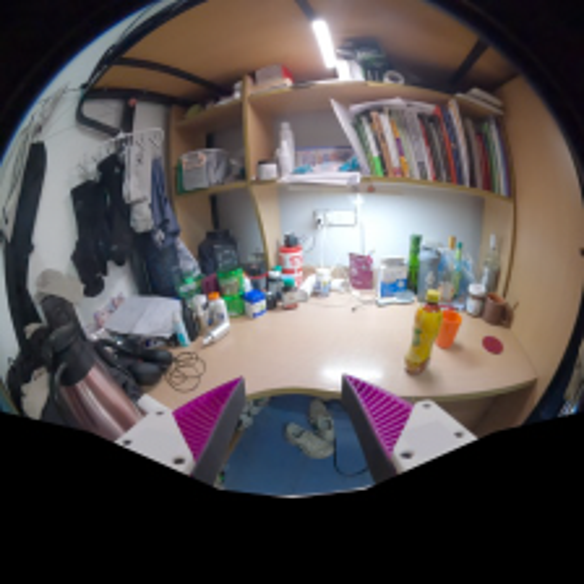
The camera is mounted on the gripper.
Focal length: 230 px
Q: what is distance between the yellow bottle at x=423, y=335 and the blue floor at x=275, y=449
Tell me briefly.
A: Just about 103.7 cm.
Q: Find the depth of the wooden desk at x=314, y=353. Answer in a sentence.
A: The depth is 60.2 cm.
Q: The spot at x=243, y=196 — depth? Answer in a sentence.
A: It's about 112.5 cm away.
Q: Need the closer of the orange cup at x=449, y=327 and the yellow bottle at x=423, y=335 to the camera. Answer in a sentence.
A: The yellow bottle is the nearer one.
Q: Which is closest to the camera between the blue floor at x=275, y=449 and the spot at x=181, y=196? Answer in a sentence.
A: The spot at x=181, y=196 is in front.
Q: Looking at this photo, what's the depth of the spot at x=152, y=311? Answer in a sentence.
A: It's 64.0 cm away.
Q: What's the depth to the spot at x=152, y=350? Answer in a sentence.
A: The depth is 51.7 cm.
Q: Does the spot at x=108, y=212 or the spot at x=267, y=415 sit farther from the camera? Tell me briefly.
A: The spot at x=267, y=415, by depth.
